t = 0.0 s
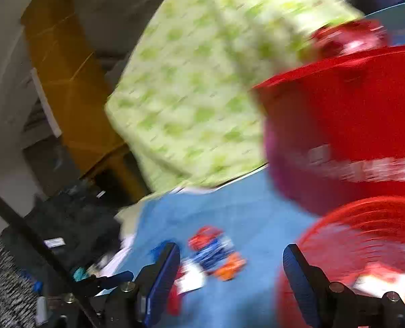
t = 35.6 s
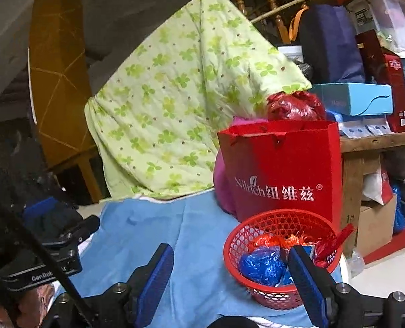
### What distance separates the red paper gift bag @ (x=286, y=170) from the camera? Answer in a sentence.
The scene depth at the red paper gift bag @ (x=286, y=170) is 44.2 centimeters.

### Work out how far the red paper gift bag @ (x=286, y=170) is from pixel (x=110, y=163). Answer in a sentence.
Taking depth into account, the red paper gift bag @ (x=286, y=170) and pixel (x=110, y=163) are 131.0 centimeters apart.

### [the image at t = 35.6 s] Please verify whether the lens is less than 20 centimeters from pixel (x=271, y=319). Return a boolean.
False

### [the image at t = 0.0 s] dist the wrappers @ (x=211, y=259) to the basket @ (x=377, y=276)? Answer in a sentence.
distance from the wrappers @ (x=211, y=259) to the basket @ (x=377, y=276) is roughly 36.8 centimeters

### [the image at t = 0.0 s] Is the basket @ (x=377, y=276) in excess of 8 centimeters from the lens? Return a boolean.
True

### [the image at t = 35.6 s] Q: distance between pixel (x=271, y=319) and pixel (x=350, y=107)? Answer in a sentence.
The distance of pixel (x=271, y=319) from pixel (x=350, y=107) is about 64.1 centimeters.

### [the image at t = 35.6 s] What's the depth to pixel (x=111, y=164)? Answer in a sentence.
Looking through the camera, pixel (x=111, y=164) is about 141.6 centimeters away.

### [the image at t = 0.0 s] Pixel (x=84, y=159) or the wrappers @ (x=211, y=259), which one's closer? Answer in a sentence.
Between the wrappers @ (x=211, y=259) and pixel (x=84, y=159), the lens is nearest to the wrappers @ (x=211, y=259).

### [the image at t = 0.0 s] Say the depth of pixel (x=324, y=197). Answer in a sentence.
The range from the camera to pixel (x=324, y=197) is 33.3 centimeters.

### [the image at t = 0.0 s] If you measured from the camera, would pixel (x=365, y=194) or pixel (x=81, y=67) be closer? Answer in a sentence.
For pixel (x=365, y=194) versus pixel (x=81, y=67), closer to the camera is pixel (x=365, y=194).

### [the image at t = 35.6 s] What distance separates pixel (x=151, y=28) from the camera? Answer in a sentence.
Pixel (x=151, y=28) appears at a camera distance of 336.0 centimeters.

